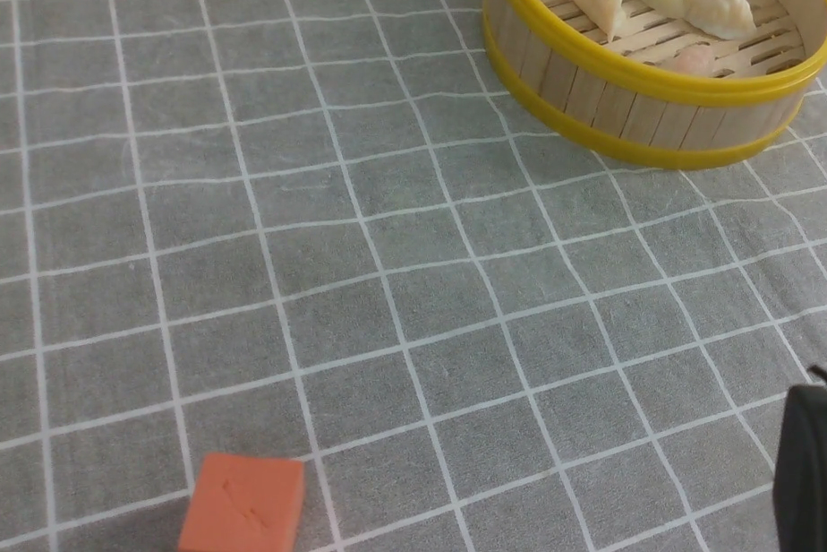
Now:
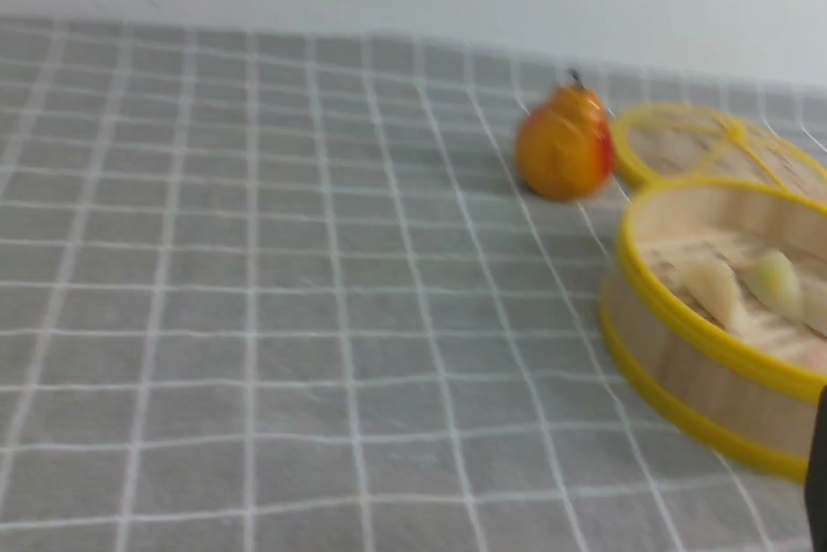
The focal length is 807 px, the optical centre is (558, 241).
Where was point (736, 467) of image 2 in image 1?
[610, 163]
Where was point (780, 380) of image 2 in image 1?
[644, 85]
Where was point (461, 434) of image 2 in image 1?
[349, 162]
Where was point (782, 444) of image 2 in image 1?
[654, 139]
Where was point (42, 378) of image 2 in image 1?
out of view
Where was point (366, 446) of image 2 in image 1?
[256, 183]
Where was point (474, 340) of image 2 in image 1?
[355, 69]
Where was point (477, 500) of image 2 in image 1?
[369, 219]
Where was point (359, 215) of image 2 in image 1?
out of view
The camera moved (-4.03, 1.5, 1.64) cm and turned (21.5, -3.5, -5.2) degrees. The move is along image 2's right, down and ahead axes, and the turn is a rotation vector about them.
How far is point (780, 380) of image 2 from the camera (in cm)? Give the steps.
Match in image 1: (644, 85)
Lens distortion: small
With the camera's turn undone = (644, 85) rotated by (-21.5, 3.5, 5.2) degrees = (695, 402)
Disparity in x = 695 - 780 = -85 px
Pixels from centre = 695 - 558 = 137 px
Depth = (focal length × move right - pixels from centre × move ahead) / disparity = (807 × (-4.03) - 137 × 1.64) / (-85) = (-3252.21 - 224.68) / (-85) = -3476.89 / (-85) = 40.9 cm
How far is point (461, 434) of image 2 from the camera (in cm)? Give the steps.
Match in image 1: (349, 162)
Lens distortion: small
With the camera's turn undone = (349, 162) rotated by (-21.5, 3.5, 5.2) degrees = (390, 452)
Disparity in x = 390 - 461 = -71 px
Pixels from centre = 390 - 558 = -168 px
Depth = (focal length × move right - pixels from centre × move ahead) / disparity = (807 × (-4.03) - (-168) × 1.64) / (-71) = (-3252.21 - (-275.52)) / (-71) = -2976.69 / (-71) = 41.9 cm
